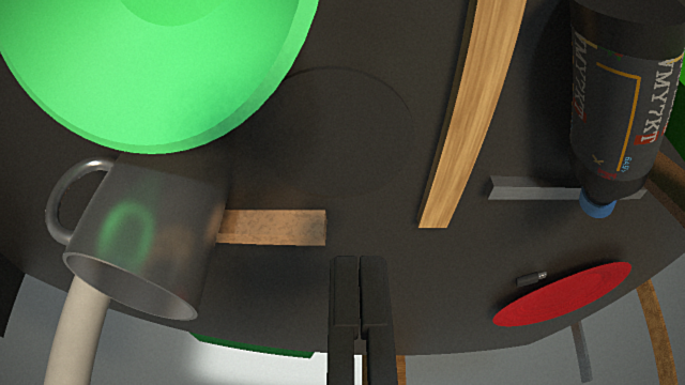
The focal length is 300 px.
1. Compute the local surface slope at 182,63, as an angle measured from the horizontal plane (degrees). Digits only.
55
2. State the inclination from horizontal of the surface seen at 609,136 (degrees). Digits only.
50
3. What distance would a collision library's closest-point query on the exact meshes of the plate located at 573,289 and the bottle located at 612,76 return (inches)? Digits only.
7.9
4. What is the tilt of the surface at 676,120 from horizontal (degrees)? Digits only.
90
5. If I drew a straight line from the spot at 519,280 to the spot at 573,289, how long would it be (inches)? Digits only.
6.9
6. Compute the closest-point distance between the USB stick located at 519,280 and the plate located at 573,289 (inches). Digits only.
0.5
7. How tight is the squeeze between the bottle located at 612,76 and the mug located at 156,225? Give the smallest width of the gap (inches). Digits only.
7.8
